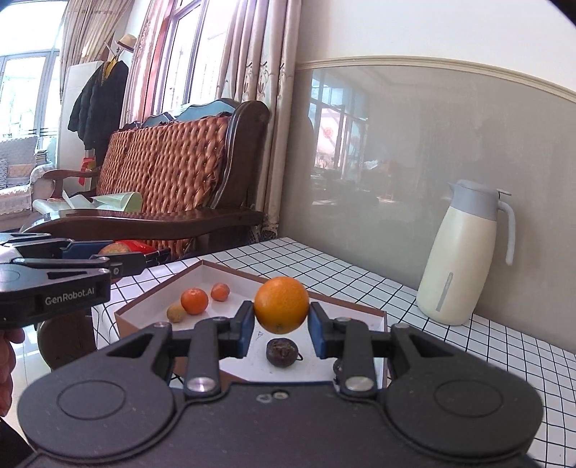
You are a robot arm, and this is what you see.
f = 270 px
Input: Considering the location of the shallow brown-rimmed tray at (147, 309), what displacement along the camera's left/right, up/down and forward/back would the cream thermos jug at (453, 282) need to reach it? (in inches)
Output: left by 19.8 inches, down by 1.0 inches and back by 2.7 inches
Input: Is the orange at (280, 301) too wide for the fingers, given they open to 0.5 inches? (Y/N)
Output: Y
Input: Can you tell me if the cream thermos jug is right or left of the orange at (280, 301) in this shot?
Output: right
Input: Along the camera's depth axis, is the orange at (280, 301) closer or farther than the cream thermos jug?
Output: closer
